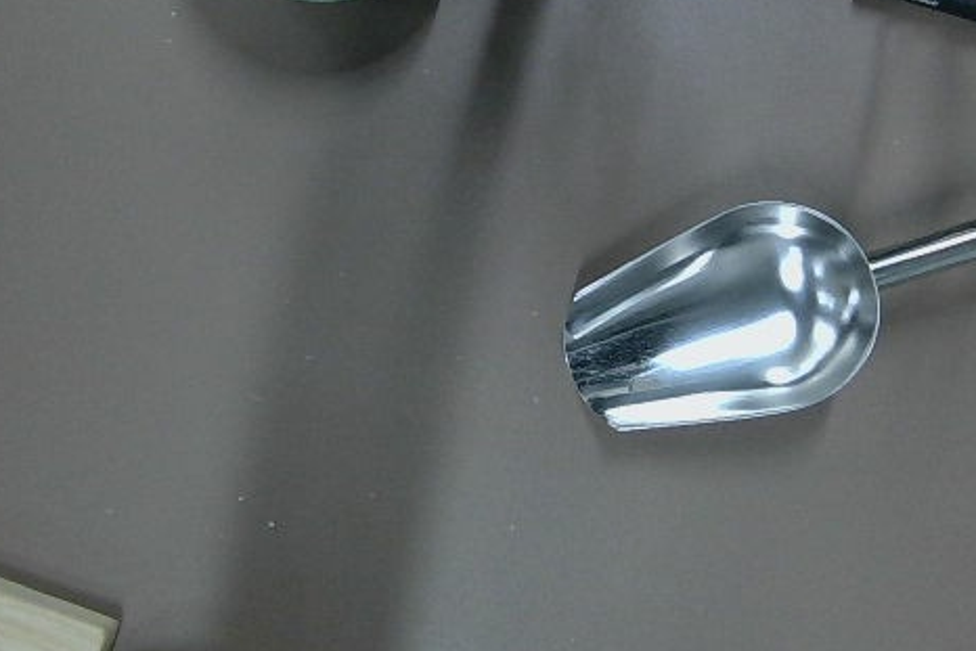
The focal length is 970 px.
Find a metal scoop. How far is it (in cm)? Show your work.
Location: (746, 317)
Edges: (811, 211), (833, 391)
Span in the image = √((833 − 811)² + (391 − 211)²) = 181 px
Physical span ≈ 8.4 cm
Depth = focal length × physical span / span in the image = 970 × 8.4 / 181 = 45.0 cm
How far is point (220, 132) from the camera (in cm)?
49.0
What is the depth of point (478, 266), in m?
0.49
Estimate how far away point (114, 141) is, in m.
0.49
